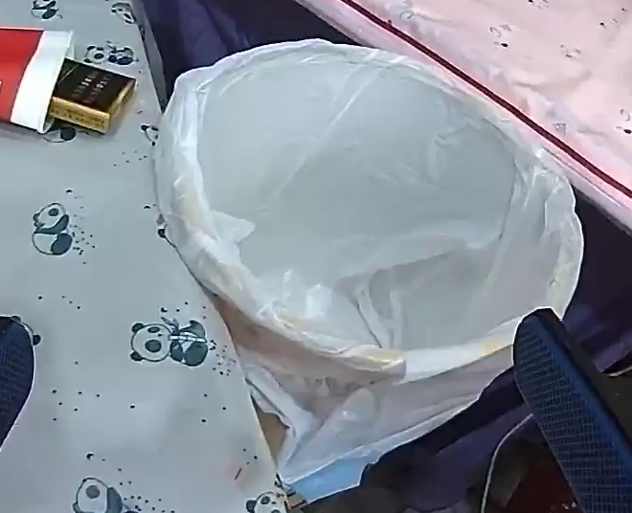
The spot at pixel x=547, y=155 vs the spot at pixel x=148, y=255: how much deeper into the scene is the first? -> 0.093 m.
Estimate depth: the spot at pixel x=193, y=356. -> It's about 0.262 m away.
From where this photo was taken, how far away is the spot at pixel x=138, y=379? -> The depth is 0.249 m.
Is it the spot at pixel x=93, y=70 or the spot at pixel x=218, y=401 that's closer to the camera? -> The spot at pixel x=218, y=401 is closest.
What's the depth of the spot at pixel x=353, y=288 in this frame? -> The depth is 0.533 m.
